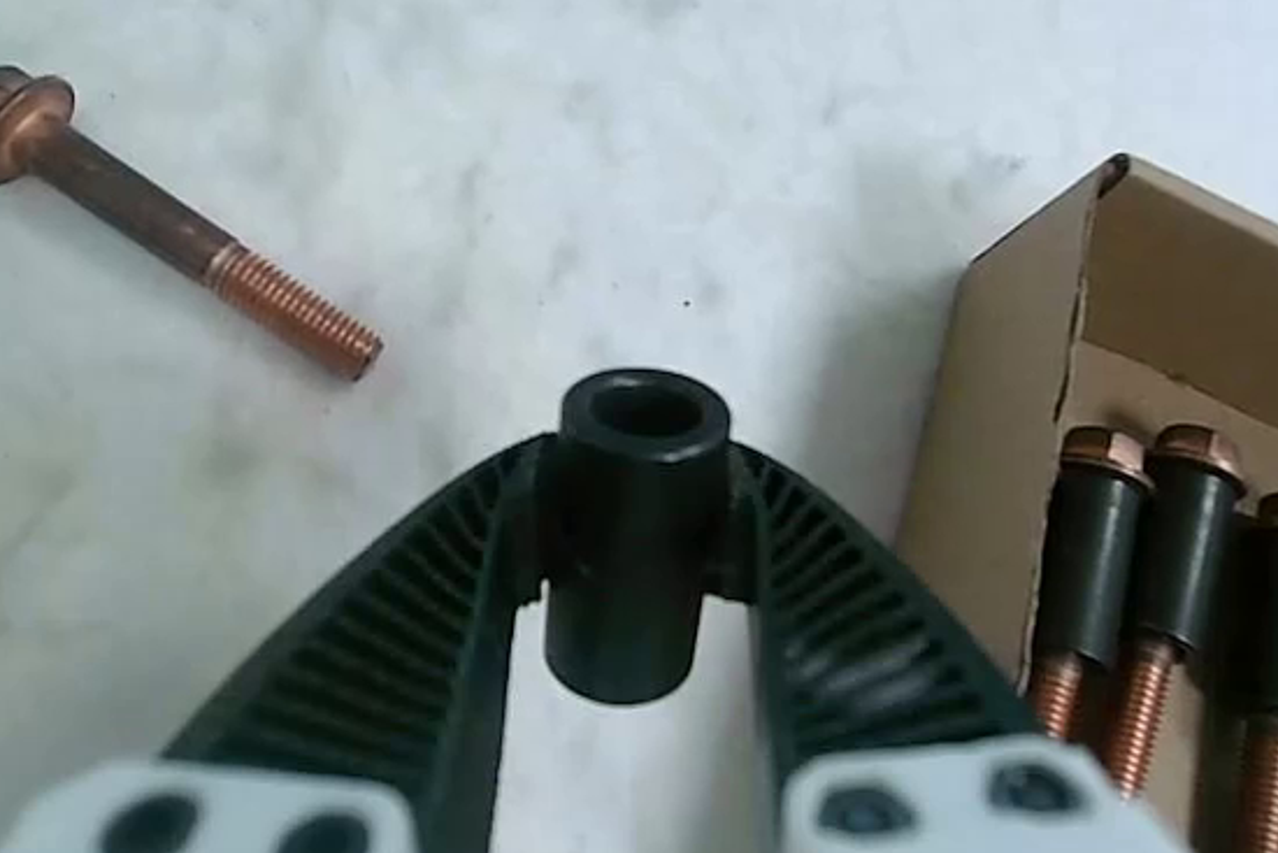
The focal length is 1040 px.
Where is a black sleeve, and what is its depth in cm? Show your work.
Position in the image: (630, 584)
Edge pixels: (627, 705), (640, 371)
Apparent size = √((640 − 627)² + (705 − 371)²) = 334 px
True size ≈ 4.3 cm
Depth = focal length × true size ÷ apparent size = 1040 × 4.3 ÷ 334 = 13.4 cm
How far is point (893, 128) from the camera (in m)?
0.245
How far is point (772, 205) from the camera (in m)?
0.227
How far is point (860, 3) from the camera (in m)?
0.257
